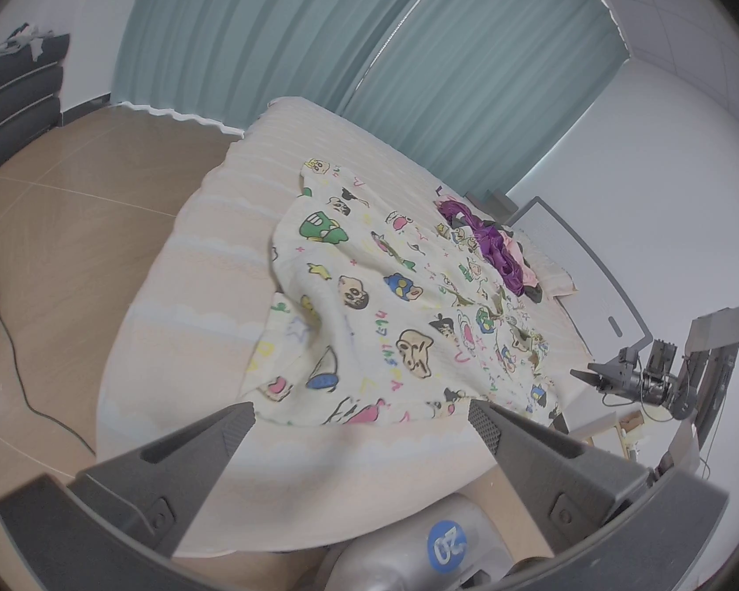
Operator: Next: the spot at pixel (558, 244) or the spot at pixel (243, 465), which is closer to the camera?
Robot: the spot at pixel (243, 465)
Operator: Pick the farther one: the spot at pixel (508, 280) or the spot at pixel (260, 435).
Robot: the spot at pixel (508, 280)
Operator: How far from the camera would you say the spot at pixel (196, 306) is?
Robot: about 5.3 inches
Operator: Estimate the distance from the camera to the spot at pixel (155, 275).
Robot: about 5.4 inches
Operator: Give me the depth of the spot at pixel (570, 283).
Robot: about 51.4 inches
